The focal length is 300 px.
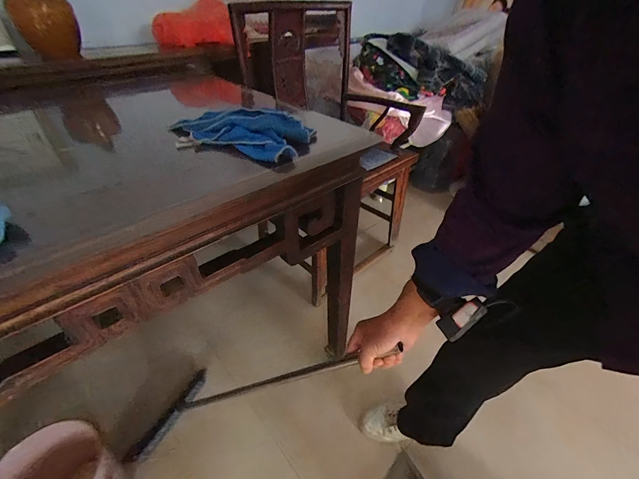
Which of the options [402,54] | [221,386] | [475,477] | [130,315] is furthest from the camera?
[402,54]

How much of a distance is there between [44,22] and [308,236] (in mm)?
1039

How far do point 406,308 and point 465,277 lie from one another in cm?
9.9

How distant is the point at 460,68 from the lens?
1.44 meters

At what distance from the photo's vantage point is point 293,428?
967 millimetres

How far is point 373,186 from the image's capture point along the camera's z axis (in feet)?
3.85

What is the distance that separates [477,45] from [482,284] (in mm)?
1887

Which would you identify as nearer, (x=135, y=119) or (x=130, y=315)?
(x=130, y=315)

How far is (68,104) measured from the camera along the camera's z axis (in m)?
0.97

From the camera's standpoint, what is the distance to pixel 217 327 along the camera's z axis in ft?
3.89

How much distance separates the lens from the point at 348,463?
89.9cm

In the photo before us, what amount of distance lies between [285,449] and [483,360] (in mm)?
676

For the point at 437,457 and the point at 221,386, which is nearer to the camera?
the point at 437,457

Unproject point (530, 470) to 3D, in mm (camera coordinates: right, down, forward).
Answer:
(613, 672, 876)

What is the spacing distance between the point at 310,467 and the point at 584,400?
0.85 m

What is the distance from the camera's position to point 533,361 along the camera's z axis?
57.0cm

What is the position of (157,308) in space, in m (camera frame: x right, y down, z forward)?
(-0.252, 0.108, 0.472)

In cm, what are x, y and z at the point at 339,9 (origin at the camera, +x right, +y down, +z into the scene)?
(8.0, -92.2, 121.0)

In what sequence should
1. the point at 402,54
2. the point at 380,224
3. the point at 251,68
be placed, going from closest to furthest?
1. the point at 251,68
2. the point at 402,54
3. the point at 380,224

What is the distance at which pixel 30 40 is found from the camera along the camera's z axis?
0.97 m

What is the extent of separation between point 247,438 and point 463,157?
1817 millimetres

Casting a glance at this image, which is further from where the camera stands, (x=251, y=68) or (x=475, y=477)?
(x=251, y=68)

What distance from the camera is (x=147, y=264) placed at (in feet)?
1.37
